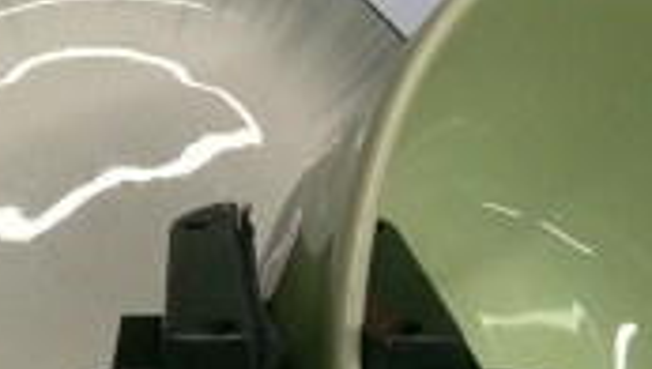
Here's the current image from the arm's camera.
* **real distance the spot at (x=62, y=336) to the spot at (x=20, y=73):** 73 mm
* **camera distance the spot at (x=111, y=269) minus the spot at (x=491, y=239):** 43 mm
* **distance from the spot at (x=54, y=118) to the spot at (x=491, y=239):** 118 mm
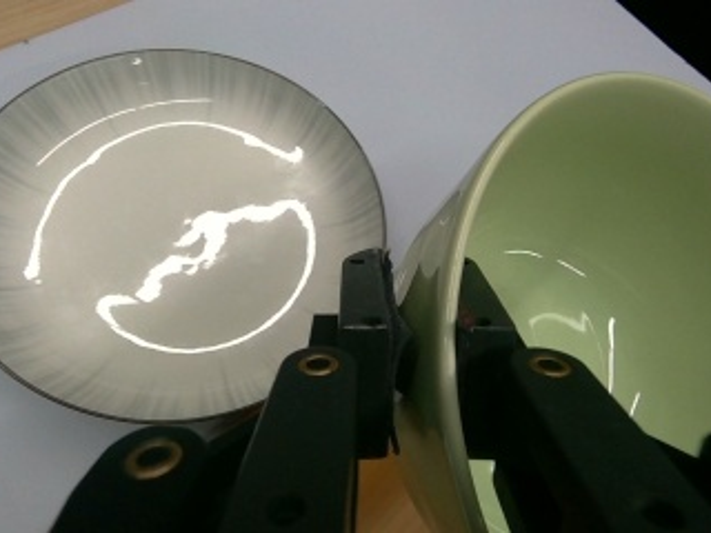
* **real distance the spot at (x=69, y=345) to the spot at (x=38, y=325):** 15 mm
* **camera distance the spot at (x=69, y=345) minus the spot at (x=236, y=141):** -58 mm
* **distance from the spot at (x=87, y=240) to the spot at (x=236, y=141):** 88 mm
